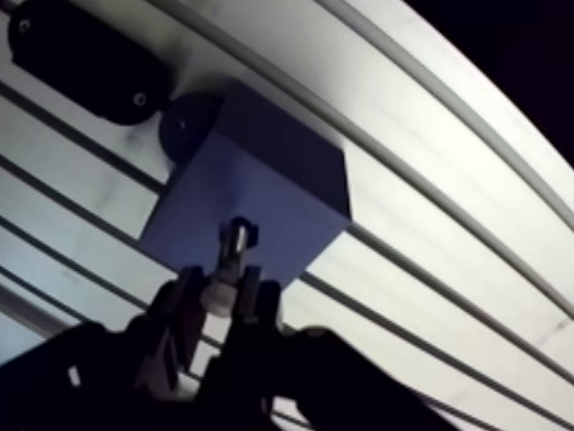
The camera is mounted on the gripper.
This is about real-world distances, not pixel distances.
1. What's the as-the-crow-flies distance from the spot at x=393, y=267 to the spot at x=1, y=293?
0.313 meters
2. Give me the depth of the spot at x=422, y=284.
0.329 meters
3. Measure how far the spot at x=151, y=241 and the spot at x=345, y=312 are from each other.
0.170 meters
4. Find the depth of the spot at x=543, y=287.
0.335 meters
